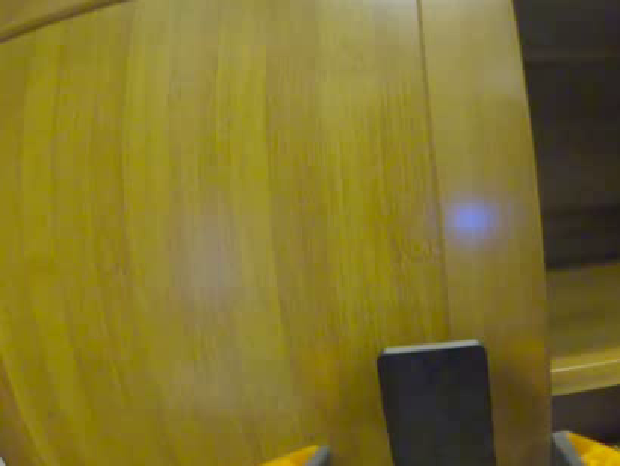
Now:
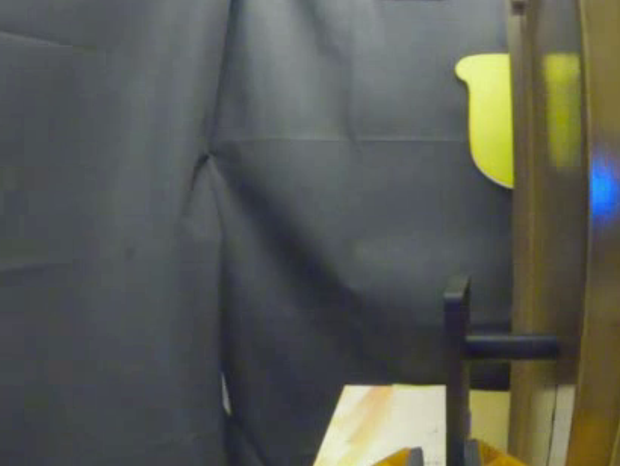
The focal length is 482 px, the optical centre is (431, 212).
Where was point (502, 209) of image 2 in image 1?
hidden
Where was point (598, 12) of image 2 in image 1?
moved
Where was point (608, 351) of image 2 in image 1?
moved
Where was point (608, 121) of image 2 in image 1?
moved
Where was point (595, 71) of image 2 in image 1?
moved
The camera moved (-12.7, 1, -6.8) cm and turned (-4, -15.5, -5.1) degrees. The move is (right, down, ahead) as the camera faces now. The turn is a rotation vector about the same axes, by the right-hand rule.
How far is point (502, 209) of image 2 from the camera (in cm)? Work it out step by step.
Same point in image 1: hidden, so can't triangulate
Depth by eye ≈ 43.0 cm
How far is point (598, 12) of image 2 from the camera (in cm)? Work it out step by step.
Same point in image 1: it moved, so can't triangulate
Depth by eye ≈ 8.8 cm
